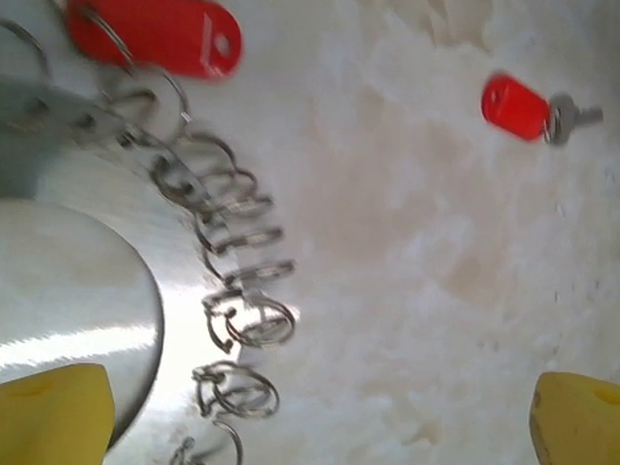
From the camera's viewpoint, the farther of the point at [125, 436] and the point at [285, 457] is the point at [285, 457].
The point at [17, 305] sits 5 inches from the camera.
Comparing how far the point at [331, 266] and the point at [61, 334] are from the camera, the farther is the point at [331, 266].
